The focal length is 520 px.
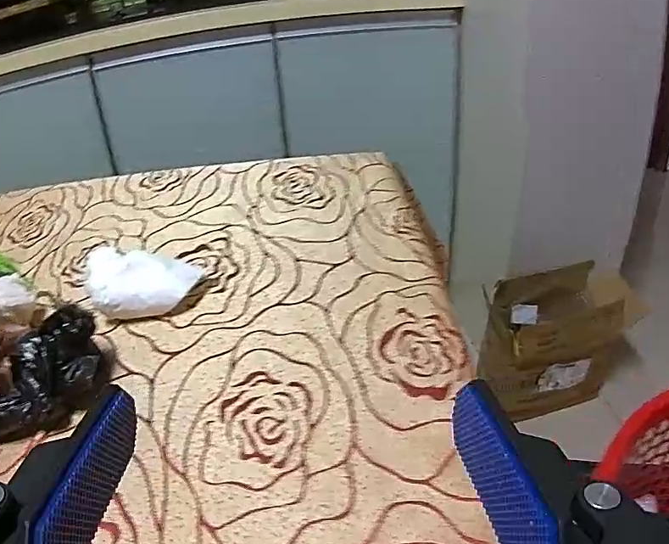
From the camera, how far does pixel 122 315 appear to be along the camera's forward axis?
0.315 meters

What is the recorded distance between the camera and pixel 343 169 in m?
0.490

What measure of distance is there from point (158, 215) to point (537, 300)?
0.839 meters

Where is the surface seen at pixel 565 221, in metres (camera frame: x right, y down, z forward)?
(0.459, -0.098, 0.962)

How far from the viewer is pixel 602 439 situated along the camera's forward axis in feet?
3.187

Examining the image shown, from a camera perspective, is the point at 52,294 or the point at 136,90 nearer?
the point at 52,294

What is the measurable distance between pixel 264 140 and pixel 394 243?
721 millimetres

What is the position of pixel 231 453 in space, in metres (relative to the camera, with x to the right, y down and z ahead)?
(-0.049, 0.089, 0.240)

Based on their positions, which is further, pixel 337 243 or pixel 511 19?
pixel 511 19

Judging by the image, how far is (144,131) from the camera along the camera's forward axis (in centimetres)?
96.9

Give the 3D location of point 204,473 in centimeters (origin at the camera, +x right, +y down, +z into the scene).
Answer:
(-6.0, 9.6, 23.1)

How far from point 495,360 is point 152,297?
0.845 meters

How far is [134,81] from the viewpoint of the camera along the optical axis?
2.984 ft

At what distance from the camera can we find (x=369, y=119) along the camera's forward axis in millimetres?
1050

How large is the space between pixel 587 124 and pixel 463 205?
0.381 meters

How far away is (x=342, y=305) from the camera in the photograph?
32.8cm

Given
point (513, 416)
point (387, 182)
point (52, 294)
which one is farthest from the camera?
point (513, 416)

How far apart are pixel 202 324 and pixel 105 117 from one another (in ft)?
2.613

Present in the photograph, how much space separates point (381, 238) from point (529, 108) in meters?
0.572

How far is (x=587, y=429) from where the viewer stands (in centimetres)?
99.7

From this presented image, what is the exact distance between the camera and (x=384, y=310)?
0.323 metres

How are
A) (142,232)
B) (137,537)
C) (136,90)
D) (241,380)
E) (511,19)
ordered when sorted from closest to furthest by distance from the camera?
1. (137,537)
2. (241,380)
3. (142,232)
4. (511,19)
5. (136,90)

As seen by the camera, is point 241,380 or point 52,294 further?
point 52,294
